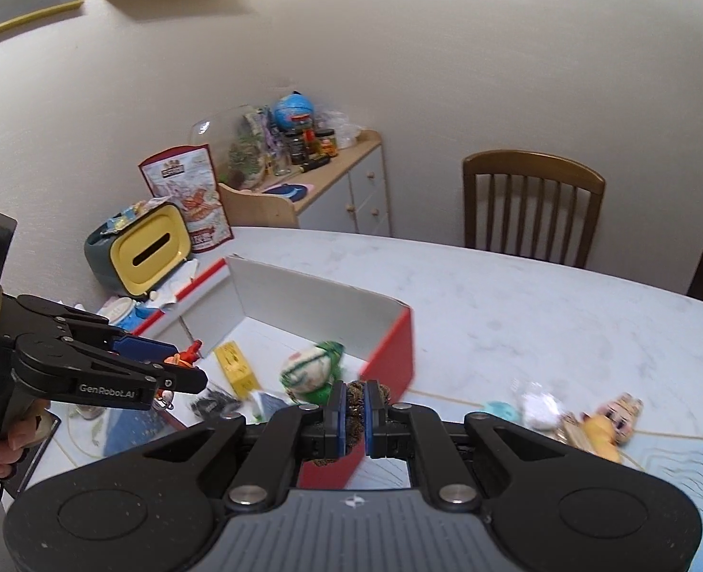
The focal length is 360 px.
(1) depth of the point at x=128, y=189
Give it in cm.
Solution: 68.8 centimetres.
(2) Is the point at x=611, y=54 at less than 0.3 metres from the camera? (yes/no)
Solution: No.
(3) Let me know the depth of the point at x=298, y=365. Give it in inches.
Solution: 13.5 inches.
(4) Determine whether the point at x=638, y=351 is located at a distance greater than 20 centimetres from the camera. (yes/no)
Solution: Yes.
